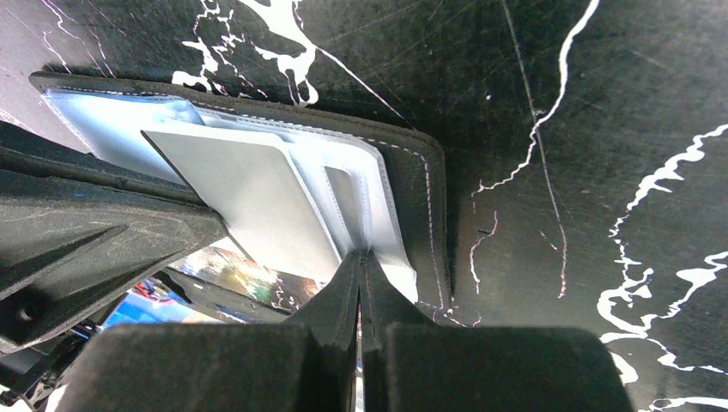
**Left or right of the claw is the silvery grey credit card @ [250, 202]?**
left

